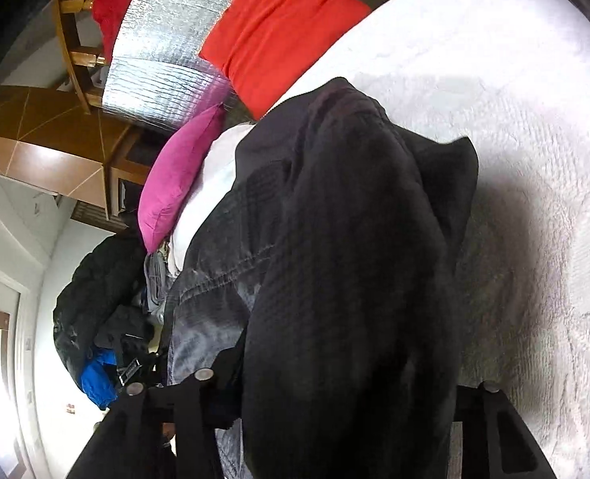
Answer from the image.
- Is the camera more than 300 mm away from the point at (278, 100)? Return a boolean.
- true
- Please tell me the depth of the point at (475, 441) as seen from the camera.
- 37 mm
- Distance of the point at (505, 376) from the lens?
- 60 mm
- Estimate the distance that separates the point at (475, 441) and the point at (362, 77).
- 272 mm
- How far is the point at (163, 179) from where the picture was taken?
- 508 mm
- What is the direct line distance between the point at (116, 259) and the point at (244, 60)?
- 759 mm
